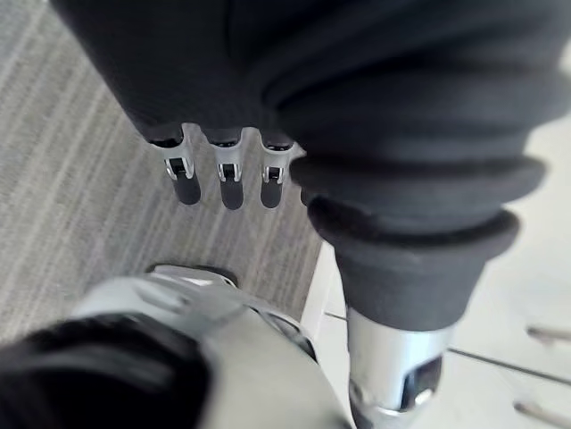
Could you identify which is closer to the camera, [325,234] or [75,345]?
[325,234]

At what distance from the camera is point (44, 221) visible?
0.460 metres

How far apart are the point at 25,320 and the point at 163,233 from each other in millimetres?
251

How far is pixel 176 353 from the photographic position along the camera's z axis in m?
0.110

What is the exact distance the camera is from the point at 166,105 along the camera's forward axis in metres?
0.083

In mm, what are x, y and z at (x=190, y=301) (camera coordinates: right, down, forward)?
(-62, 47, 162)

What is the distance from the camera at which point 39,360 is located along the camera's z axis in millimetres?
95

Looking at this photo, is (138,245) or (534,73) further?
(138,245)

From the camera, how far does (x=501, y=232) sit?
6.3cm

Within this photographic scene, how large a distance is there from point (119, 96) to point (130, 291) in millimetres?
140

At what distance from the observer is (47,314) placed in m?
0.454

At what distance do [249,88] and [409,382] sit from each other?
9.1cm

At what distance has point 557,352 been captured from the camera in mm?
215

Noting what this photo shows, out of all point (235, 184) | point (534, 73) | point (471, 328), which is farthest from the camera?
point (471, 328)

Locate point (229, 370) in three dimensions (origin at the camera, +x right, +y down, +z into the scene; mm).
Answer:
(-25, 58, 107)

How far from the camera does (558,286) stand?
230 mm

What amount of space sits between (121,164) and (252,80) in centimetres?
55.4

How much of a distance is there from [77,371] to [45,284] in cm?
50.1

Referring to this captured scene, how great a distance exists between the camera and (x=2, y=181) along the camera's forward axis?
0.444 metres

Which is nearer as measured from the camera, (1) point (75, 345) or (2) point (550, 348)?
(1) point (75, 345)

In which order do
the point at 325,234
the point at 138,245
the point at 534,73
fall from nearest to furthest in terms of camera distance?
the point at 534,73 → the point at 325,234 → the point at 138,245

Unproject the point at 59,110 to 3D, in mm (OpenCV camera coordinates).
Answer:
(-423, -202, 486)

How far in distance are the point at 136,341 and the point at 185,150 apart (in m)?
0.098
